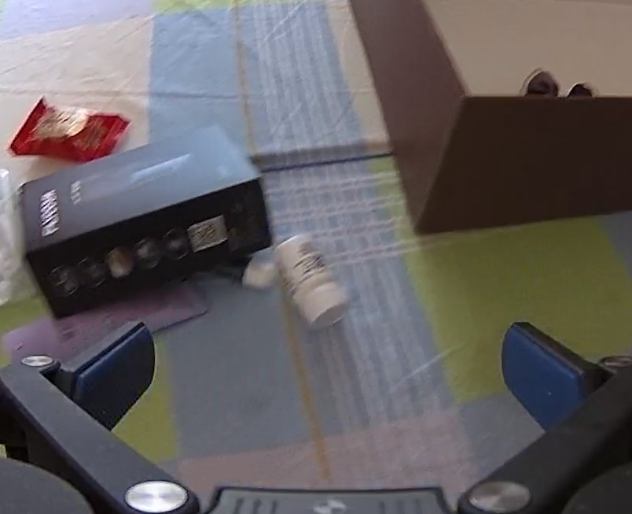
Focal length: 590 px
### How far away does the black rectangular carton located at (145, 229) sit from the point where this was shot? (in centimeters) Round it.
approximately 28 centimeters

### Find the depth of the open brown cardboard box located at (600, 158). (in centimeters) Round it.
approximately 31 centimeters

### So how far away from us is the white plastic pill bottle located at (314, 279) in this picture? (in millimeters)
approximately 315 millimeters

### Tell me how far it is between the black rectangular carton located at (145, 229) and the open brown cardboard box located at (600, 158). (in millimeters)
approximately 259 millimeters

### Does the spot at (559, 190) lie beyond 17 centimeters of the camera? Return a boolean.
true

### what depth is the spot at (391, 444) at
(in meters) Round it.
approximately 0.30 meters

